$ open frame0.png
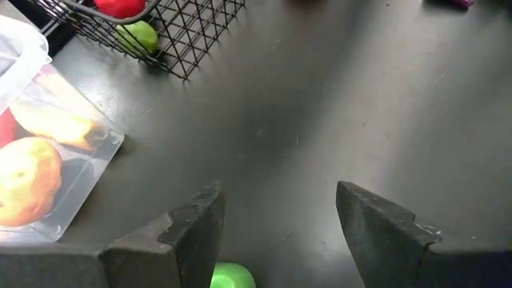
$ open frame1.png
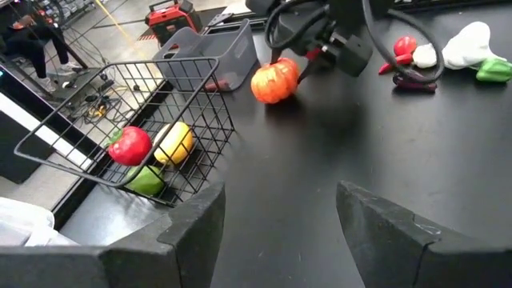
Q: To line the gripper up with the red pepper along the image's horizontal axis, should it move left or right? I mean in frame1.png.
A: left
